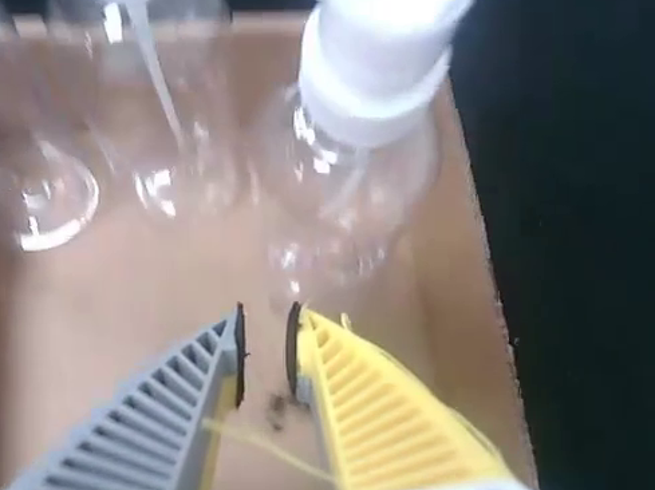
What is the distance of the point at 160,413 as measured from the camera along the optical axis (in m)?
0.095

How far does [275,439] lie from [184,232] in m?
0.088

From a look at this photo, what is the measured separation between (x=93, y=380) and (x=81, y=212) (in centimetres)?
6.7

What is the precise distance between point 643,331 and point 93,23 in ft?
0.675

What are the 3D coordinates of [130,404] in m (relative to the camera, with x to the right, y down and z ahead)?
(-0.031, 0.025, 0.097)

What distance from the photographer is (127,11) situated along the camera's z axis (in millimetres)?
114

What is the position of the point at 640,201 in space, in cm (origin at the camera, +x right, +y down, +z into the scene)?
(12.1, -1.7, 23.9)

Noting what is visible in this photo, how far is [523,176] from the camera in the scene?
0.239 meters

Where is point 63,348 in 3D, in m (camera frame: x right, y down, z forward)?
(-0.099, 0.039, 0.229)

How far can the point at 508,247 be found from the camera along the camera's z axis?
0.761 feet

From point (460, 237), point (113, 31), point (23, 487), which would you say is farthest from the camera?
point (460, 237)

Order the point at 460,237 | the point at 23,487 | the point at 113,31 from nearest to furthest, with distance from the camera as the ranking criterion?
the point at 23,487
the point at 113,31
the point at 460,237

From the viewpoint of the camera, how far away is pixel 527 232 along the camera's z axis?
233 millimetres

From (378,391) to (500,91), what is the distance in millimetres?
187

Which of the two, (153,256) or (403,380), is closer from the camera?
(403,380)

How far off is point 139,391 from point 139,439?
10 millimetres

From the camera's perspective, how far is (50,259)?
0.240 m

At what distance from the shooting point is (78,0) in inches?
4.47

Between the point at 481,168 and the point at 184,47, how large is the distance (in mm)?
146

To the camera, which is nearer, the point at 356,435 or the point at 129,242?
the point at 356,435

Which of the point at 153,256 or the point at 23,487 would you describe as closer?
the point at 23,487

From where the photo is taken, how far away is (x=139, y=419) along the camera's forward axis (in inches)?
3.63

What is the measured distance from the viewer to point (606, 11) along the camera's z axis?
0.889 ft
